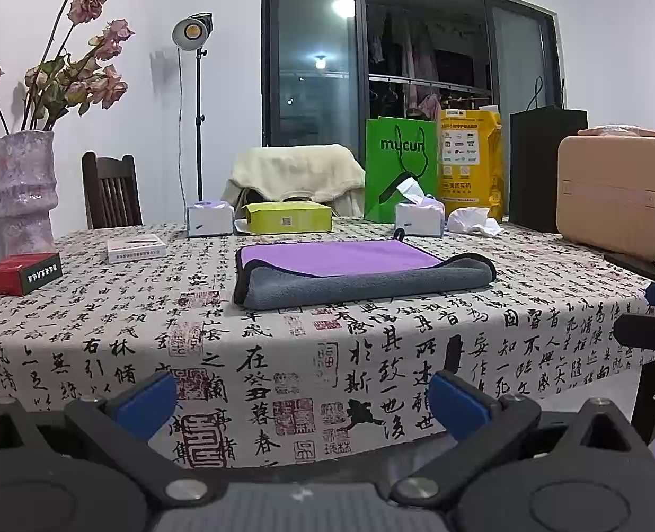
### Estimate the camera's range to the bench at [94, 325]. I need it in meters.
0.324 meters or so.

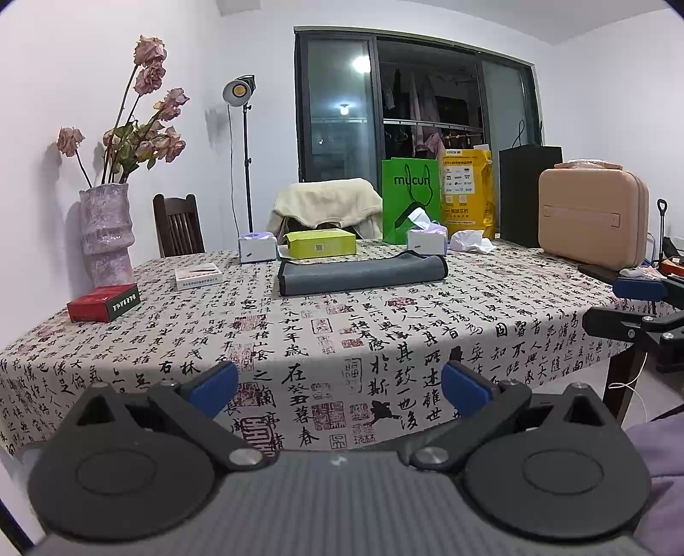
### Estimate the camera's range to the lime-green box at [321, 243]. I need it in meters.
0.820 meters or so.

